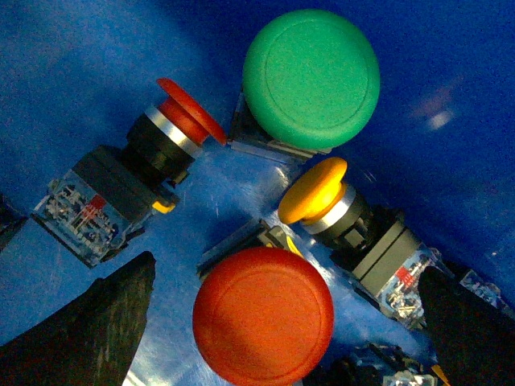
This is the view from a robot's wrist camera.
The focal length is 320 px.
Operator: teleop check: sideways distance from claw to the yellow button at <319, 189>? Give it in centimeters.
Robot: 1.5 centimeters to the right.
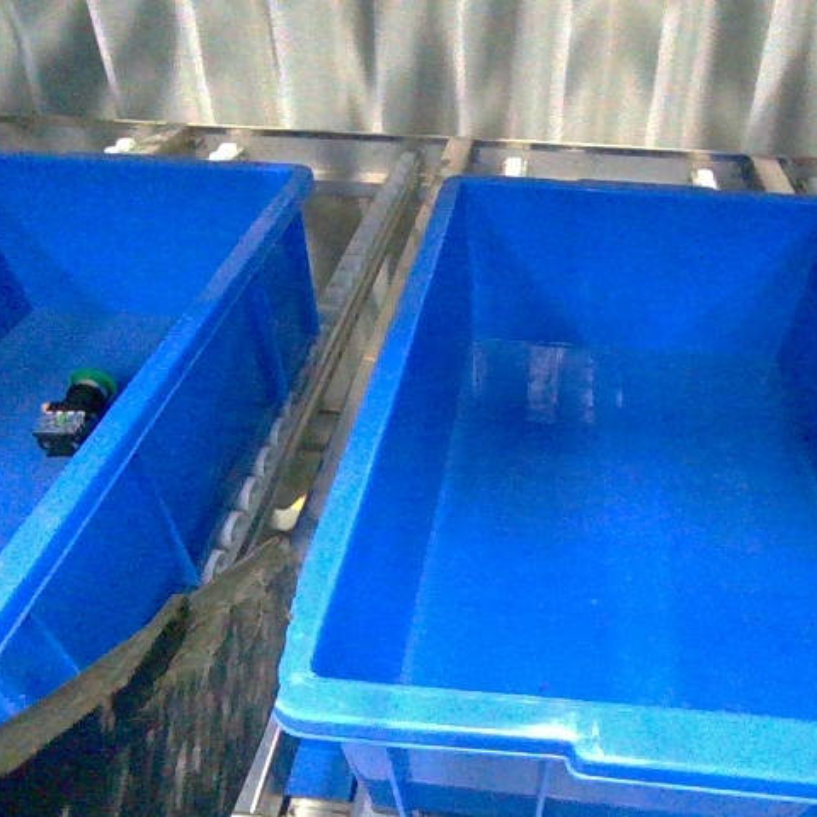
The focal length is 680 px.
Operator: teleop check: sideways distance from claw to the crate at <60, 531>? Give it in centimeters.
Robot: 21.4 centimeters to the left.
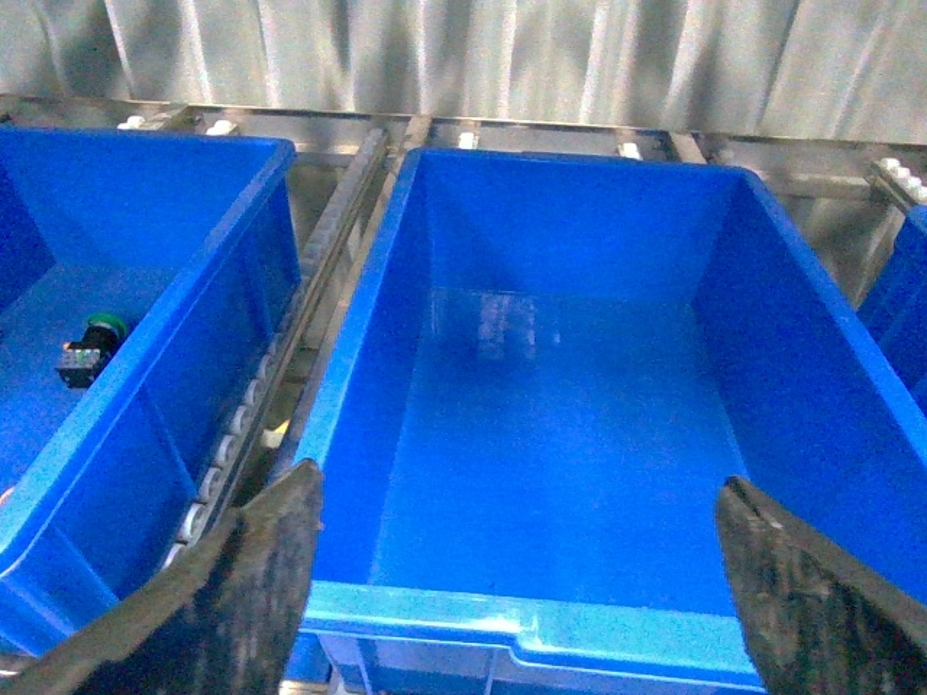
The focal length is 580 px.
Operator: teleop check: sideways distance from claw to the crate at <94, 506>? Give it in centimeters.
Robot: 22.0 centimeters to the left.
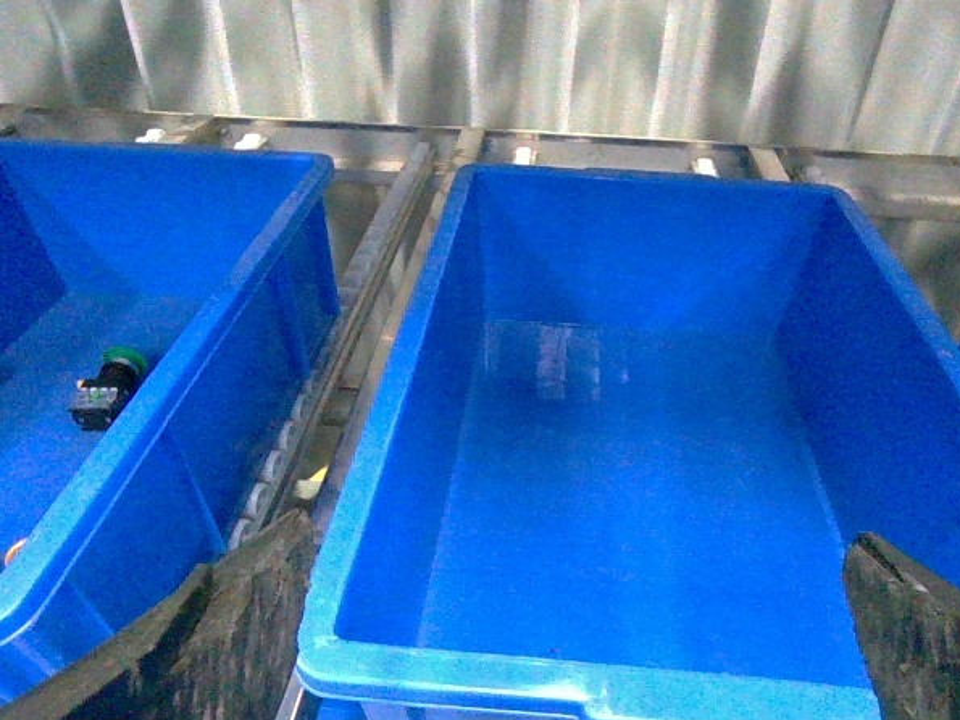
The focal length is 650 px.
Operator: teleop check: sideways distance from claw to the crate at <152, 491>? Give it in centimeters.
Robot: 21.4 centimeters to the left.
